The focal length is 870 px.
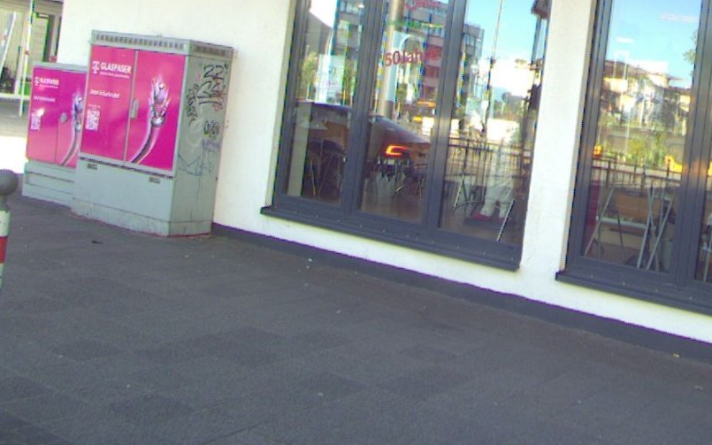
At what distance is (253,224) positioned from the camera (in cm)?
833

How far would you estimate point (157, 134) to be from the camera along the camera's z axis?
8.33m

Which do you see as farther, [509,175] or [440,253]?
[509,175]

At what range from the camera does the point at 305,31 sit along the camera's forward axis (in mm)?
8021

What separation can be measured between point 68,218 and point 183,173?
4.69ft

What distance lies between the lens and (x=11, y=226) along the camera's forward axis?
324 inches

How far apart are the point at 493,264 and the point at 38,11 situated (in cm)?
2533

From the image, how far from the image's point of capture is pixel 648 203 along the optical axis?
6493 mm

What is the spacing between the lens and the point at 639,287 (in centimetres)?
596

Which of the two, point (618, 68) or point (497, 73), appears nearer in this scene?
point (618, 68)

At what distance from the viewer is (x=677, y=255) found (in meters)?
6.70

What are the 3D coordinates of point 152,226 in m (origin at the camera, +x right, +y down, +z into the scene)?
(-1.78, 0.01, 8.39)

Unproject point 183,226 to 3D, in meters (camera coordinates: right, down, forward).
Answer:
(-1.51, 0.02, 8.37)

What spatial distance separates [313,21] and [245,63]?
2.41ft

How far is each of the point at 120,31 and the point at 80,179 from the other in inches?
62.1

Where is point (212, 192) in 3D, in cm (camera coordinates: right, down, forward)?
(-129, -28, 852)

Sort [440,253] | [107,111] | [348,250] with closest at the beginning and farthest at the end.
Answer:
[440,253] < [348,250] < [107,111]

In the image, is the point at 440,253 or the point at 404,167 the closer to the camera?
the point at 440,253

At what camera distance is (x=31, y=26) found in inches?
1278

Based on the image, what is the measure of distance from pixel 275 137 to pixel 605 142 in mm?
3149

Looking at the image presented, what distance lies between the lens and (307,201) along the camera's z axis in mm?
8138

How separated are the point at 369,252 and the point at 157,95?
2486 millimetres

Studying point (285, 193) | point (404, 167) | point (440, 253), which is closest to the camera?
point (440, 253)
